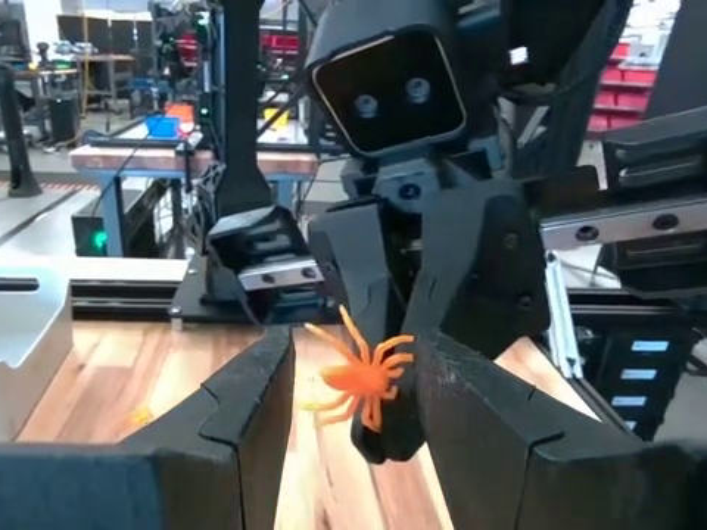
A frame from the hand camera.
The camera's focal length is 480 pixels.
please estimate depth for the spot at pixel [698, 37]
Approximately 2160 mm.
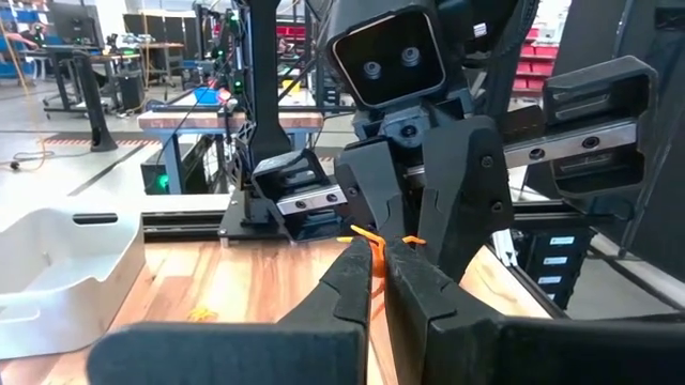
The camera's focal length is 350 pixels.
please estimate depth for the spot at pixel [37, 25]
Approximately 4100 mm.
